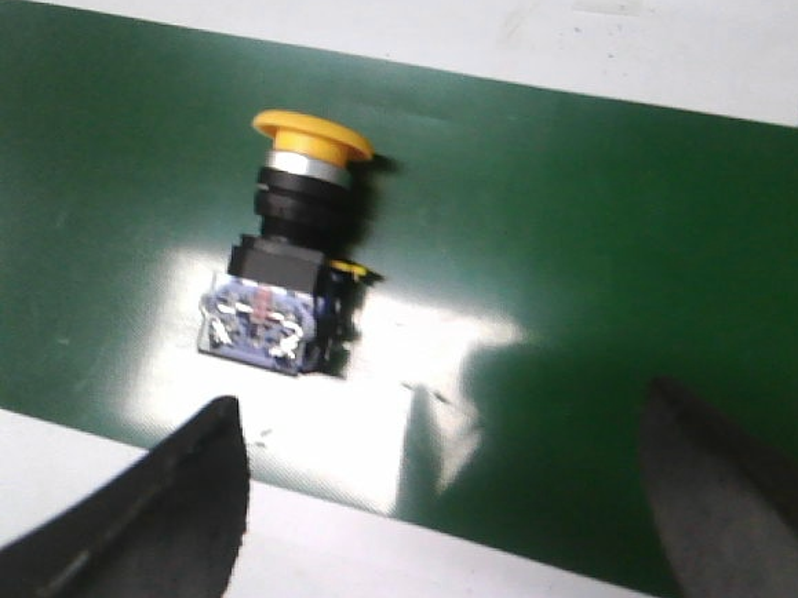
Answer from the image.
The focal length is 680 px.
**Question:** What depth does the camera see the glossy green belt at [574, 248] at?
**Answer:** 22.5 centimeters.

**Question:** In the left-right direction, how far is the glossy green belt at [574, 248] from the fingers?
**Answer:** 4.2 centimeters right.

